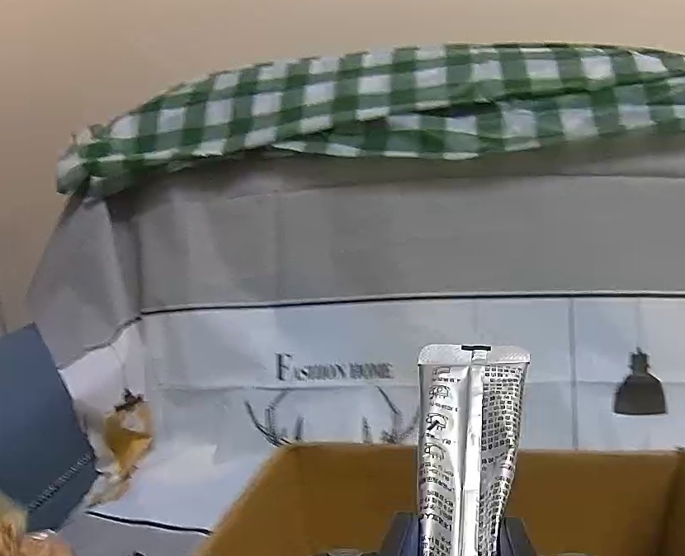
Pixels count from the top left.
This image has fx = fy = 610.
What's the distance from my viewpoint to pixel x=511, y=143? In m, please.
approximately 0.608 metres

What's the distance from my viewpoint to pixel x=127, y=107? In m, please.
approximately 0.930 metres

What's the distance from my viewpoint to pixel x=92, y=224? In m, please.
approximately 0.715 metres

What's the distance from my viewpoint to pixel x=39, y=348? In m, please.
approximately 0.651 metres

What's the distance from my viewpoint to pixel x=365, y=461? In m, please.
approximately 0.406 metres

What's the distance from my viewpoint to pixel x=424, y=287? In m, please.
approximately 0.640 metres

